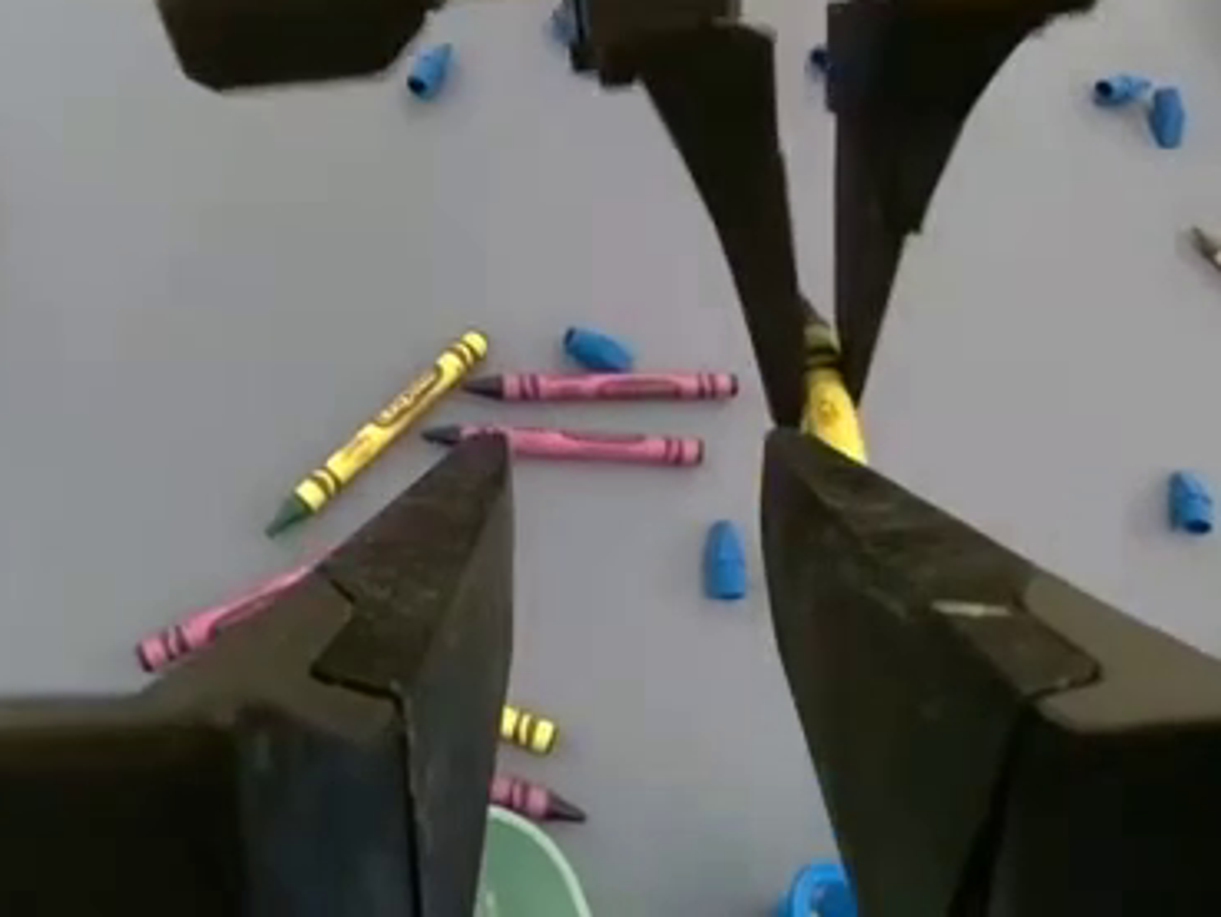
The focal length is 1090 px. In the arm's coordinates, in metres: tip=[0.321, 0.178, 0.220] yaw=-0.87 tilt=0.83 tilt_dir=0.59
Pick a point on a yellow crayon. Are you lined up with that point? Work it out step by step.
Yellow crayon: pixel (468, 349)
Going straight down, the gripper lands at: (479, 730)
Gap right in the picture ≈ -0.008 m
Gap up in the picture ≈ 0.116 m
Picture right, in the arm's axes = (cos(yaw), sin(yaw)) = (cos(-0.87), sin(-0.87)) = (0.645, -0.764)
Picture up, in the arm's axes = (-sin(yaw), cos(yaw)) = (0.764, 0.645)
Move = gap right × picture right + gap up × picture up = -0.008 × (0.645, -0.764) + 0.116 × (0.764, 0.645) = (0.083, 0.081) m
Target = tip + move = (0.321, 0.178) + (0.083, 0.081) = (0.404, 0.259) m
Distance to move = √(0.083² + 0.081²) = 0.116 m
Lined up (within 0.02 m)? 0.116 ≥ 0.02, so no
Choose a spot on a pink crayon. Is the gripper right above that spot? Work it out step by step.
Pink crayon: pixel (534, 441)
Going straight down, the gripper lands at: (479, 730)
Gap right in the picture ≈ 0.014 m
Gap up in the picture ≈ 0.086 m
Picture right, in the arm's axes = (cos(yaw), sin(yaw)) = (cos(-0.87), sin(-0.87)) = (0.645, -0.764)
Picture up, in the arm's axes = (-sin(yaw), cos(yaw)) = (0.764, 0.645)
Move = gap right × picture right + gap up × picture up = 0.014 × (0.645, -0.764) + 0.086 × (0.764, 0.645) = (0.075, 0.045) m
Target = tip + move = (0.321, 0.178) + (0.075, 0.045) = (0.396, 0.223) m
Distance to move = √(0.075² + 0.045²) = 0.087 m
Lined up (within 0.02 m)? 0.087 ≥ 0.02, so no
